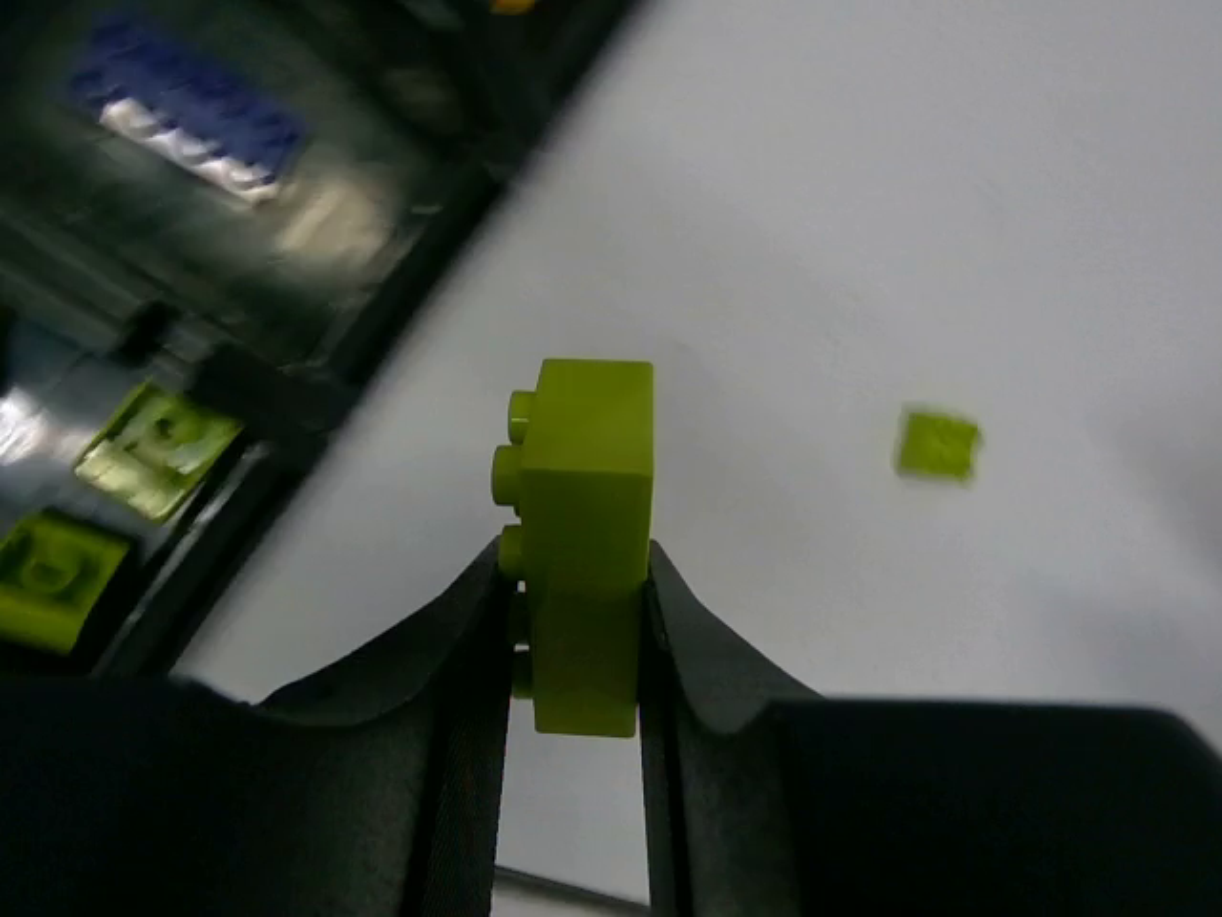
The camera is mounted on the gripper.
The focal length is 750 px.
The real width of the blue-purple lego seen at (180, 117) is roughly 0.036 m.
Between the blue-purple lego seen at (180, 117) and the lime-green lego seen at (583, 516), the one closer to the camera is the lime-green lego.
